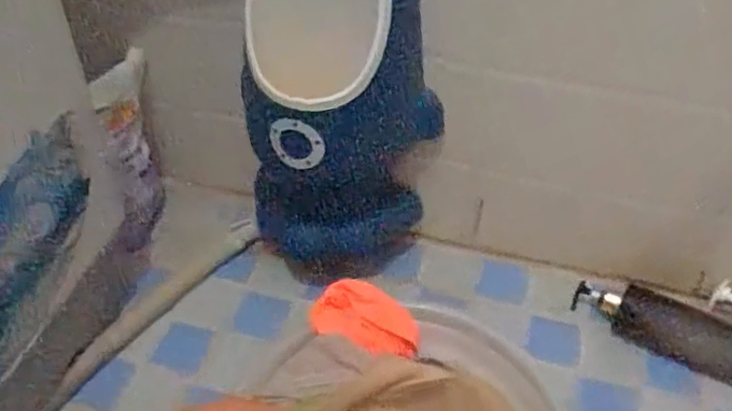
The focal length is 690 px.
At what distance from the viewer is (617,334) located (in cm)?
91.6

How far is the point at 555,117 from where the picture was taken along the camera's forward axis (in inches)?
34.29

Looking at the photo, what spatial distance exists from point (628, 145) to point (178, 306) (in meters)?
0.646

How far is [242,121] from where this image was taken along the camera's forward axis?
2.995 feet

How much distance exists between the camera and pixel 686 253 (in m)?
0.929

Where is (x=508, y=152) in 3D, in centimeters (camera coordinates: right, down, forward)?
(18.9, -7.1, 91.7)

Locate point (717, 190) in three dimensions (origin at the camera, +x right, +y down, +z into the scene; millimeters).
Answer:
(447, -18, 880)

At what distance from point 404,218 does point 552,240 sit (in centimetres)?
21.4

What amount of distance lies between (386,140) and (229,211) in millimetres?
265

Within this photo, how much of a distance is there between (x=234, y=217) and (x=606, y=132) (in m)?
0.528

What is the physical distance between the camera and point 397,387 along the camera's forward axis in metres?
0.643

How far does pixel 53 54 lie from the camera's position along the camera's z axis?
2.004 feet

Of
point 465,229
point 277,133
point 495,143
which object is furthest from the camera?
point 465,229

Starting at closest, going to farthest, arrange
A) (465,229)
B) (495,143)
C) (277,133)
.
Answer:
1. (277,133)
2. (495,143)
3. (465,229)

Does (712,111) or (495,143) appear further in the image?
(495,143)

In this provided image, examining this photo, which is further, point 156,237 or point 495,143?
point 156,237

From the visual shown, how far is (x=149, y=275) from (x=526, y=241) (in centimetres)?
55.4

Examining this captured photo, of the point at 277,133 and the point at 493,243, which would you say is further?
the point at 493,243

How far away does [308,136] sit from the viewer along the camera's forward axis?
78.1 centimetres

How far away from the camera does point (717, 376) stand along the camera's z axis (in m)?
0.873

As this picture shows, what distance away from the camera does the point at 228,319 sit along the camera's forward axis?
966 millimetres

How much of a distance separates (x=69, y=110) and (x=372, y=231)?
1.523ft

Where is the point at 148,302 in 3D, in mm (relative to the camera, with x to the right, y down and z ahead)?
(-315, 141, 1001)
